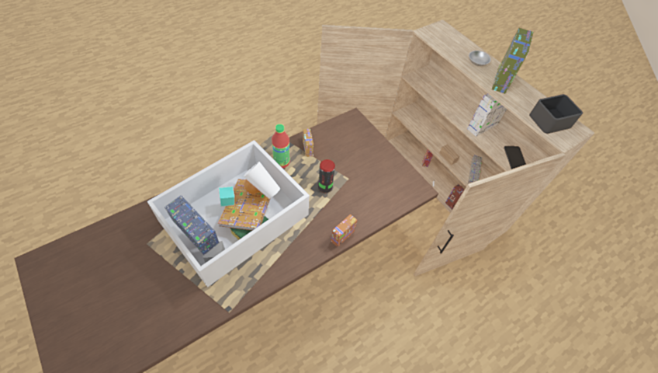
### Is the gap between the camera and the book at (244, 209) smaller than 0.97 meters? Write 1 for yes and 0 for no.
0

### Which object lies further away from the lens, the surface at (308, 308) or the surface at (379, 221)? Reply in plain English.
That would be the surface at (308, 308).

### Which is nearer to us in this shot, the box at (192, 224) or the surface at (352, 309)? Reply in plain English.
the box at (192, 224)

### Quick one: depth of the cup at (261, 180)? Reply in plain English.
It's 1.25 meters away.

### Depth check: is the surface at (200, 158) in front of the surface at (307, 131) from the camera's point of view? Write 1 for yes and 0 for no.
0

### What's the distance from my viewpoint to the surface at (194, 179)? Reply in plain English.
About 1.29 meters.

